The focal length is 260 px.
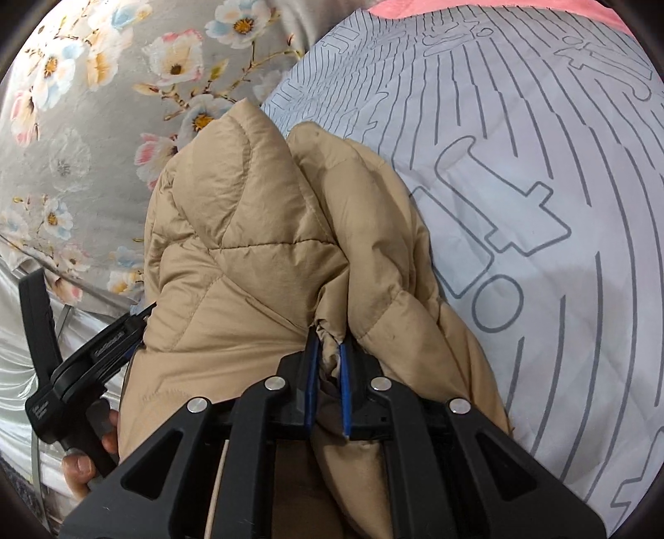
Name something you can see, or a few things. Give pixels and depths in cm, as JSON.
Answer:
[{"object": "jacket", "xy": [249, 249], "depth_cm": 11.7}, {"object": "sheet", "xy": [540, 207], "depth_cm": 9.0}]

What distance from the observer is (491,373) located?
0.273 ft

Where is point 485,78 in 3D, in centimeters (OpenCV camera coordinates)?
(13.1, -16.2, 13.9)

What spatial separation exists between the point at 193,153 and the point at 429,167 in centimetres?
15.4

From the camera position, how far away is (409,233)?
5.07 inches

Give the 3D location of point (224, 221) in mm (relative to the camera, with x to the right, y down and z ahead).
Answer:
(-55, -25, 121)

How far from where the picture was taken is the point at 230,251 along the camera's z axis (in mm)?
122

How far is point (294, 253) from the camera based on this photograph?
0.11 metres

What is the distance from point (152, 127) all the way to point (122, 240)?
0.42m

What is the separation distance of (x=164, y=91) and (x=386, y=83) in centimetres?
59.0

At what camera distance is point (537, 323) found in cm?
7.8

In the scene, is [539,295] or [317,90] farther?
[317,90]

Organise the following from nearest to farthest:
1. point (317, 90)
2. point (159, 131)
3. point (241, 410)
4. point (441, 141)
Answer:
point (241, 410), point (441, 141), point (317, 90), point (159, 131)

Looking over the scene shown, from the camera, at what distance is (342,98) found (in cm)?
32.7

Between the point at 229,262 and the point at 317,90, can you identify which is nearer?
the point at 229,262

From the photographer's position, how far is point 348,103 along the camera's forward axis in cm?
30.2

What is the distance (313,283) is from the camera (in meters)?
0.12

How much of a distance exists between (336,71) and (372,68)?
0.527ft
